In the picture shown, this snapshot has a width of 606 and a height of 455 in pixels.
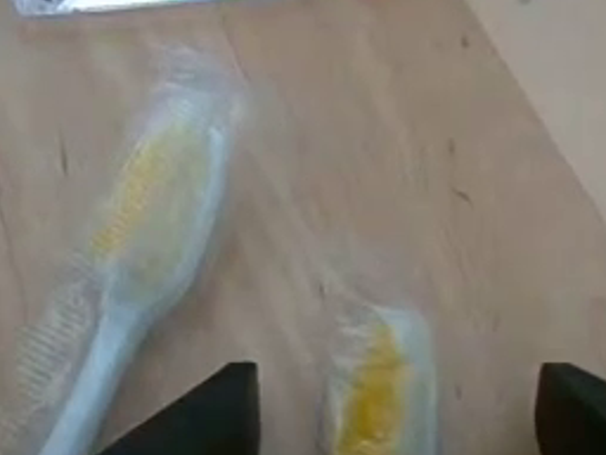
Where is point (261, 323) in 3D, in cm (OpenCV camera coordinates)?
(-0.6, 1.5, 11.6)

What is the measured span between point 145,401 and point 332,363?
2.8 centimetres

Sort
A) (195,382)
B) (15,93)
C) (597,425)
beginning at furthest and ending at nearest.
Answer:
(15,93) > (195,382) > (597,425)

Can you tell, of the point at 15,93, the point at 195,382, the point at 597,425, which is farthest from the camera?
the point at 15,93

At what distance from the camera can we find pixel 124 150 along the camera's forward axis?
0.425 feet

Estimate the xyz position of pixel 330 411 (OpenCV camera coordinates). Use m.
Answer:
(0.004, 0.027, 0.110)

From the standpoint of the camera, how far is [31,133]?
5.11 inches

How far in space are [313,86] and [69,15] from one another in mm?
47

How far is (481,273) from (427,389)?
0.072 feet

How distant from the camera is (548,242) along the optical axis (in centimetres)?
12.6

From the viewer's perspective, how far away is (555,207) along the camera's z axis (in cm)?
12.9

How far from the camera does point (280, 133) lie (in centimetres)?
13.3

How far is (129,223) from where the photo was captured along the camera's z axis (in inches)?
4.83

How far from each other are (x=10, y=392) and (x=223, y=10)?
0.08m

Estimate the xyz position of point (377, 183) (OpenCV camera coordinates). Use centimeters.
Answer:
(1.3, -0.7, 12.9)

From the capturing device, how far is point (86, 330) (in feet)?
0.37

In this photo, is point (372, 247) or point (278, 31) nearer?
point (372, 247)

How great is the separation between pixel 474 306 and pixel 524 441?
2.2 centimetres

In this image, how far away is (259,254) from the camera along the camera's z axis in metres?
0.12

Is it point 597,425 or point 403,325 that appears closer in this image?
point 597,425

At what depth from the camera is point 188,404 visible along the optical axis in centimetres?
8.9
